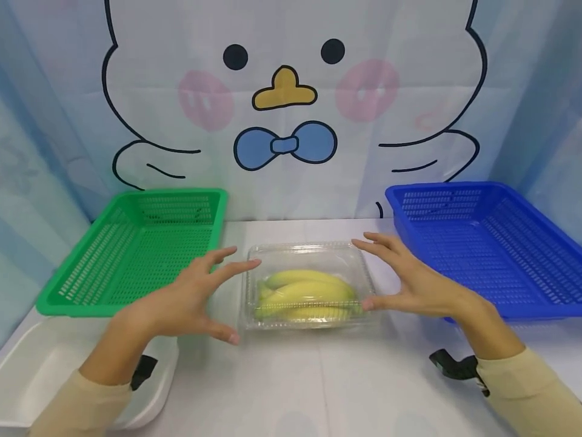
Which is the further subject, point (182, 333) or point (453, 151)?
point (453, 151)

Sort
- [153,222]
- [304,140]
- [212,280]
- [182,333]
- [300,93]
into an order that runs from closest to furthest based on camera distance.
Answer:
[182,333], [212,280], [300,93], [304,140], [153,222]

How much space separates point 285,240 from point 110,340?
0.43m

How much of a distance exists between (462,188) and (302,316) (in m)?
0.48

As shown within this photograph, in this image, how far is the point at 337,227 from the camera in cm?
72.9

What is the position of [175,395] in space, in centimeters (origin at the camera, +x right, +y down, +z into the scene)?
(-17.0, 28.8, 41.9)

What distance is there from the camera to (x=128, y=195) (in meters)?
0.65

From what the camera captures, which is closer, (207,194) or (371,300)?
(371,300)

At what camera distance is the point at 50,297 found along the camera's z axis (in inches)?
17.45

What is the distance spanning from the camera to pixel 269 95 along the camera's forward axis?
55.1 centimetres

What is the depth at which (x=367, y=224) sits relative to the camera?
74.3 cm

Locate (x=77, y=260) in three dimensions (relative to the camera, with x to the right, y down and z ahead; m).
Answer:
(-0.389, 0.084, 0.509)

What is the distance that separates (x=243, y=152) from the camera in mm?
598

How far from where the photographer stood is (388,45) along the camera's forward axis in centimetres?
51.2

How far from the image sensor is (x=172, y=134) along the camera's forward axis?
596 mm

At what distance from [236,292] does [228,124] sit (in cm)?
35.9

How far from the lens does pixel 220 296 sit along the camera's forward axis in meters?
0.57

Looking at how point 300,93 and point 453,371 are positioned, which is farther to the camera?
point 300,93

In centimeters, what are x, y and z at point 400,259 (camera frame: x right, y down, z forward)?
(15.7, 6.5, 43.6)

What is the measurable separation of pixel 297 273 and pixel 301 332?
111 mm

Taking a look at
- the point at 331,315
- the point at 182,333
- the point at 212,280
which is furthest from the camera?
the point at 331,315

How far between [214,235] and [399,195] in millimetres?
422

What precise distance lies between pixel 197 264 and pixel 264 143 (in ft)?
1.05
